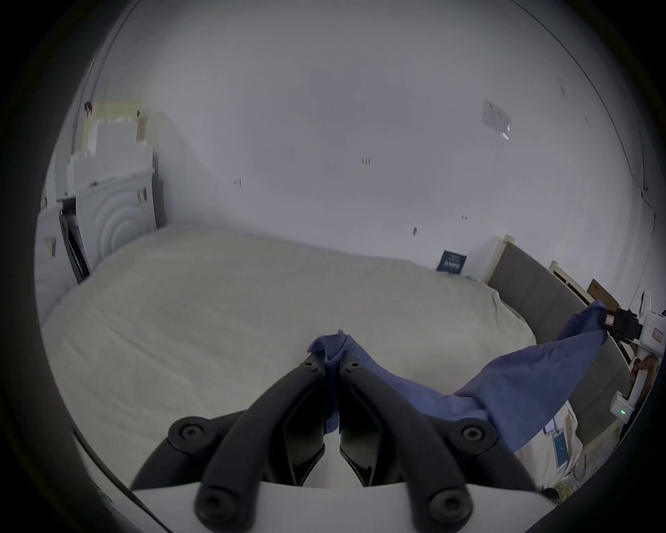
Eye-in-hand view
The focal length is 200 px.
Prompt: How far from the camera would you say the spot at pixel x=415, y=161 is in mm?
Response: 810

Prompt: How far from the camera would you say the spot at pixel x=287, y=231 is in mm?
Response: 1028

Prompt: How far from the camera would you say the spot at pixel x=356, y=258 is in mm?
Response: 953

Prompt: How far from the camera would you say the spot at pixel x=235, y=321 is in mm?
Response: 472

